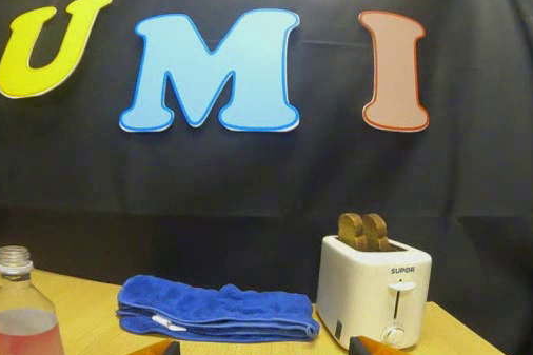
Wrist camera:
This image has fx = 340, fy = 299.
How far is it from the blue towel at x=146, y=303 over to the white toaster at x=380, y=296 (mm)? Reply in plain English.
Best guess: 359 mm.
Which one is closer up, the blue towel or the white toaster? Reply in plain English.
The white toaster.
